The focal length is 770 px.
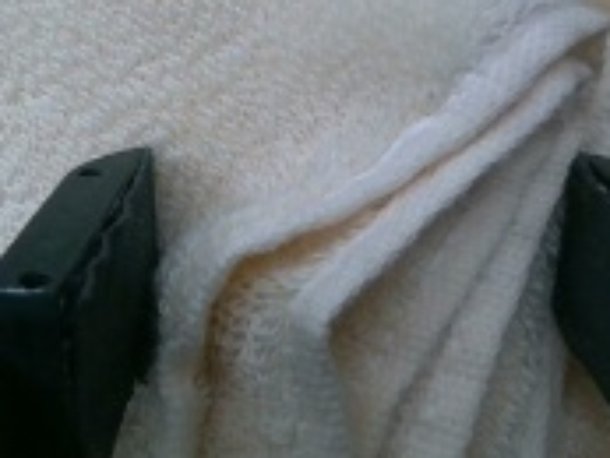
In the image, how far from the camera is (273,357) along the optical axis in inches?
3.03

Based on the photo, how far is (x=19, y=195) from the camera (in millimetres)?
82

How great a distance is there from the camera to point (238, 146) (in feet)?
0.277

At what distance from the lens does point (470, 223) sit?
85mm

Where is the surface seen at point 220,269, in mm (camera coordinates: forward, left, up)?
(79, 9, -4)

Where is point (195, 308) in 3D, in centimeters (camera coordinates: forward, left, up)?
(7.9, 1.1, -0.8)

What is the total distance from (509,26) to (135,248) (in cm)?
4.8

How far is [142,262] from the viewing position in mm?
81

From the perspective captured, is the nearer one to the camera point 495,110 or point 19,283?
point 19,283

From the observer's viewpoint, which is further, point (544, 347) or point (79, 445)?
point (544, 347)

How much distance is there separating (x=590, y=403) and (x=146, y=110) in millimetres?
72

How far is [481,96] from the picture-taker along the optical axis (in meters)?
0.083

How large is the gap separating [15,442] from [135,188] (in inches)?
1.04

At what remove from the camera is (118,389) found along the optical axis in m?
0.076

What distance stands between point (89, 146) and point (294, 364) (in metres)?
0.033

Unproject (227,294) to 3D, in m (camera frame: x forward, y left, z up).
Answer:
(0.080, 0.008, -0.007)

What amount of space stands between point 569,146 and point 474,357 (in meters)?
0.029

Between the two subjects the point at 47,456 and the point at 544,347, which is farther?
the point at 544,347

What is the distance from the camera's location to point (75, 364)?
2.55 inches

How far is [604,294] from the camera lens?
0.274ft
